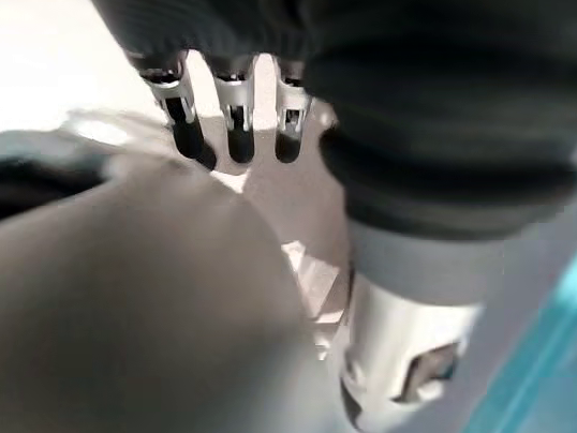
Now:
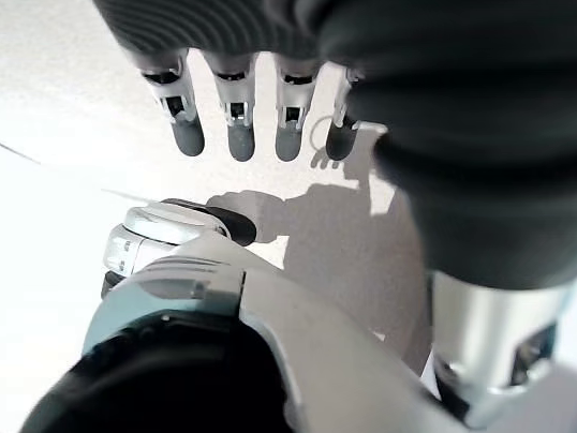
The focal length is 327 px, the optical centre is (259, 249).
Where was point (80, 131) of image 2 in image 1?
[10, 15]
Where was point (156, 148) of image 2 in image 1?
[99, 45]
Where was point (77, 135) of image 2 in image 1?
[6, 20]
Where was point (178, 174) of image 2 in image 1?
[126, 79]
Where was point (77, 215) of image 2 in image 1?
[11, 117]
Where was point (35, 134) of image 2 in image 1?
out of view
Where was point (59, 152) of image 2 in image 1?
out of view
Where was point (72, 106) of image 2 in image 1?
out of view
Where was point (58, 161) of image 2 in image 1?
out of view
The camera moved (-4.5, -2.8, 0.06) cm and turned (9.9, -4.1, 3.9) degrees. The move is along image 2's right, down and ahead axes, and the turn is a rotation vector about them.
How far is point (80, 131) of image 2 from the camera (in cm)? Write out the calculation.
In image 1: (10, 15)
Lens distortion: small
Without the rotation = (10, 15) rotated by (-9.9, 4.1, -3.9) degrees = (54, 114)
Shift in x = 54 − 80 = -26 px
Pixels from centre = 54 − 259 = -205 px
Depth = (focal length × move right − pixels from centre × move ahead) / shift = (327 × (-4.5) − (-205) × 0.06) / (-26) = (-1471.5 − (-12.3)) / (-26) = -1459.2 / (-26) = 56.1 cm
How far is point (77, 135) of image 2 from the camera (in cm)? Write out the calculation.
In image 1: (6, 20)
Lens distortion: small
Without the rotation = (6, 20) rotated by (-9.9, 4.1, -3.9) degrees = (51, 118)
Shift in x = 51 − 77 = -26 px
Pixels from centre = 51 − 259 = -208 px
Depth = (focal length × move right − pixels from centre × move ahead) / shift = (327 × (-4.5) − (-208) × 0.06) / (-26) = (-1471.5 − (-12.48)) / (-26) = -1459.02 / (-26) = 56.1 cm
